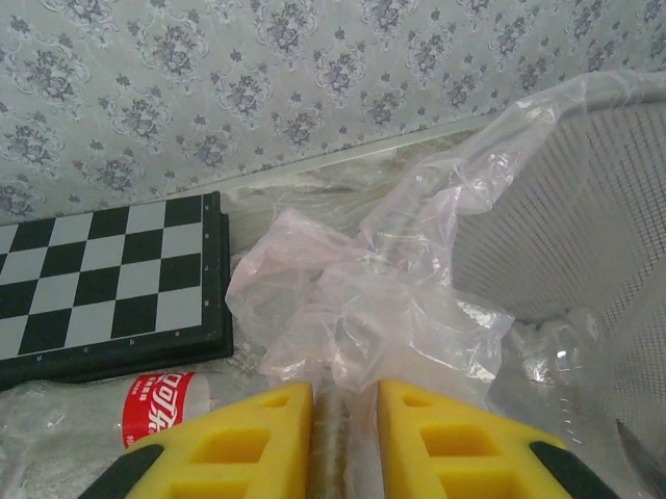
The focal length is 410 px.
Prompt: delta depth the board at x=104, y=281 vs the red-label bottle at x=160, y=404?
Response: 9.1 cm.

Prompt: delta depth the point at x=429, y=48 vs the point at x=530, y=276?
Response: 28.9 cm.

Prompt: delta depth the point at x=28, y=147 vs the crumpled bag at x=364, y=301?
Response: 33.4 cm.

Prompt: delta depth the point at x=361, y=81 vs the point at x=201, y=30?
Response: 10.4 cm.

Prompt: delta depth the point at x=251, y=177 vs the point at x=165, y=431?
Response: 46.2 cm.

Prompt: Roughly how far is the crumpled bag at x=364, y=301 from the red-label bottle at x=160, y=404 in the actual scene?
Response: 27.0 cm.

